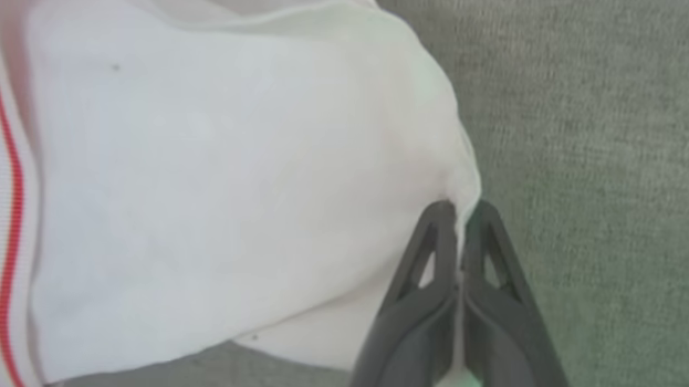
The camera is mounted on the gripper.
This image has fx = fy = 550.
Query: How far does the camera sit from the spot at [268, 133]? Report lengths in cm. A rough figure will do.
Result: 13 cm, roughly.
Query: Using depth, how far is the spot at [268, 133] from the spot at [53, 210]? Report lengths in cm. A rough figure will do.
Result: About 7 cm.
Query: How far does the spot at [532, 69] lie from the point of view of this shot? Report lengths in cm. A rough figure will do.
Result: 13 cm, roughly.
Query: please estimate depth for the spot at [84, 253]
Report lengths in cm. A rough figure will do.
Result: Looks like 16 cm.
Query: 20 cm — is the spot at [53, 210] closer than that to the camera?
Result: yes
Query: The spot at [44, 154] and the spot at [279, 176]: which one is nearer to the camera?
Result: Going with the spot at [279, 176].
